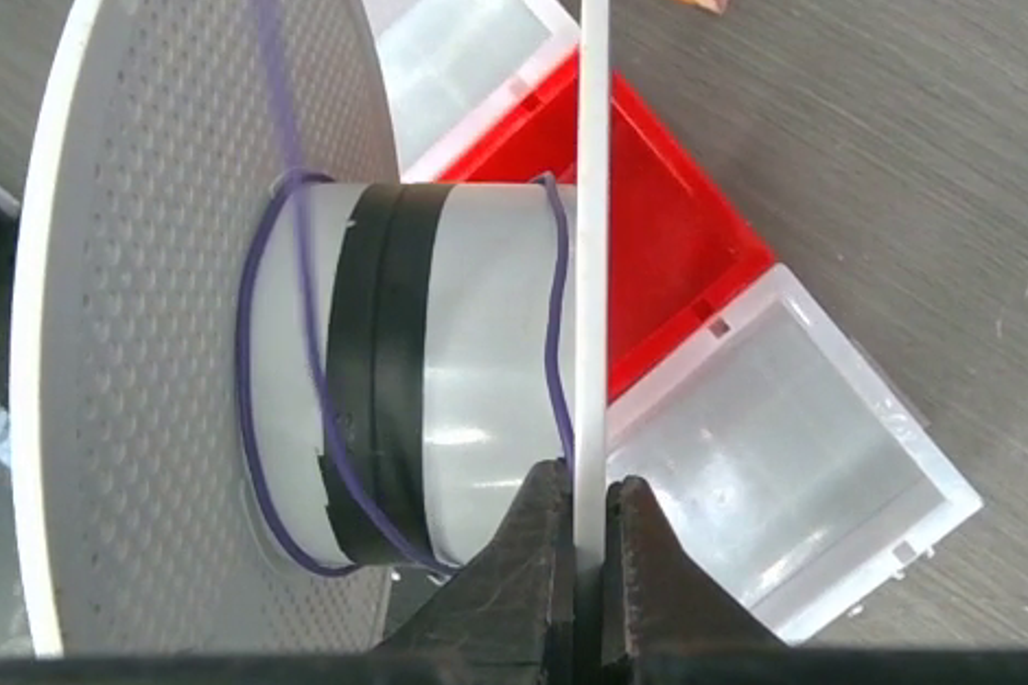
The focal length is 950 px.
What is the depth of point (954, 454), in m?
0.432
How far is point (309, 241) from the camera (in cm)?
16.9
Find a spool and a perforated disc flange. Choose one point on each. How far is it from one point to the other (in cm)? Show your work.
Spool: pixel (429, 250), depth ≈ 16.8 cm
Perforated disc flange: pixel (152, 576), depth ≈ 13.2 cm
Offset in the image plane ≈ 6.0 cm
Depth offset = 16.8 - 13.2 = 3.6 cm
Straight-line distance = sqrt(offset in the image plane^2 + depth offset^2) = sqrt(6.0^2 + 3.6^2) = 7.0 cm
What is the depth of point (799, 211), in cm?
44.6
